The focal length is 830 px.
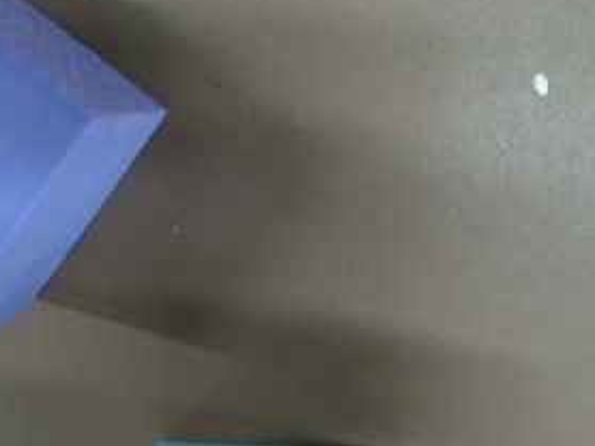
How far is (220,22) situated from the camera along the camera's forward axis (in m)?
0.197

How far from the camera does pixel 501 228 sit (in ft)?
0.656

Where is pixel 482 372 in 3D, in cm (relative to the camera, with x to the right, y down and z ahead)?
(4.6, 3.7, 20.5)

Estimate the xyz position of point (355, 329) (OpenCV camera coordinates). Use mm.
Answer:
(14, 26, 206)

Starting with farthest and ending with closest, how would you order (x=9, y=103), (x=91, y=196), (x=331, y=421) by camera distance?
(x=331, y=421), (x=91, y=196), (x=9, y=103)

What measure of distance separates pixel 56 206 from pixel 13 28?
0.036m

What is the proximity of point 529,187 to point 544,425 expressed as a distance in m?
0.060

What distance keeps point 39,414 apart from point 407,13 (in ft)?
0.449

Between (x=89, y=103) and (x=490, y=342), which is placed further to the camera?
(x=490, y=342)

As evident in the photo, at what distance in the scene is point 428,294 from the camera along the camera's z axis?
203 millimetres

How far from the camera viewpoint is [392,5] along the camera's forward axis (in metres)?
0.194

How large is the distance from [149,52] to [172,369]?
0.260ft

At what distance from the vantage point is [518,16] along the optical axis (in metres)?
0.192

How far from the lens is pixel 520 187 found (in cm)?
19.8

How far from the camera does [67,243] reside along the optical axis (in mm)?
197

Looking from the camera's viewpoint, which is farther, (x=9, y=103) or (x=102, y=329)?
(x=102, y=329)

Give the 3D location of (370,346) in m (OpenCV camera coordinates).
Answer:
(0.018, 0.031, 0.207)

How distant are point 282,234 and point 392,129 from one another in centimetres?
3.7

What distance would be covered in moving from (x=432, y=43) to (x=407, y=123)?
19 millimetres

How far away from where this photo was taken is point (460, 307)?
20.3 cm

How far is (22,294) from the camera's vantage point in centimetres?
19.2

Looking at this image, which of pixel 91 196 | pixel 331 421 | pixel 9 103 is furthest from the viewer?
pixel 331 421

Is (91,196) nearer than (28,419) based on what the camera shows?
Yes
